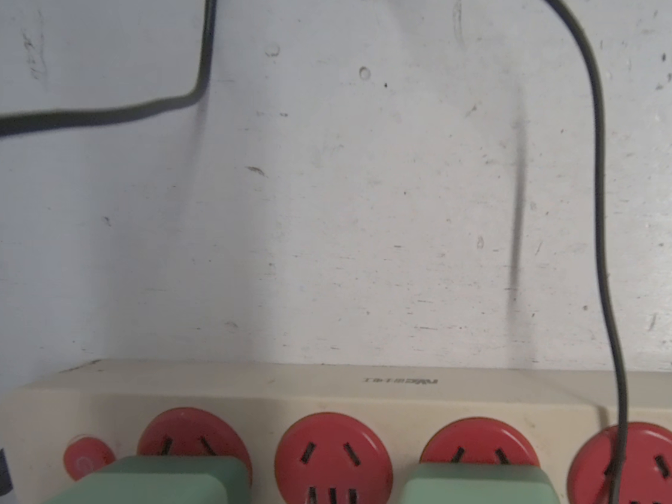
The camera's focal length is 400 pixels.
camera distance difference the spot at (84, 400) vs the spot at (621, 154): 36 mm
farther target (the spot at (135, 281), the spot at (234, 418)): the spot at (135, 281)
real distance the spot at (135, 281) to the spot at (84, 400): 38 mm
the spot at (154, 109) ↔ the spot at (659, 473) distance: 180 mm
